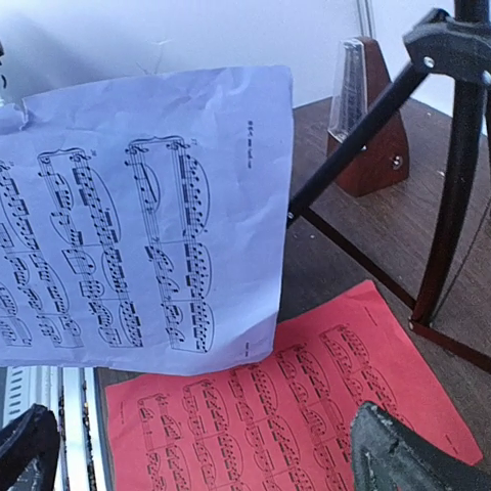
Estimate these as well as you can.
- Which side of the photo is the metronome not on, right or left?
= left
- Suppose a robot must pull the metronome, not push it, so it ends up further off-centre in the image. Which side of the metronome should the gripper hold, left or right?
= right
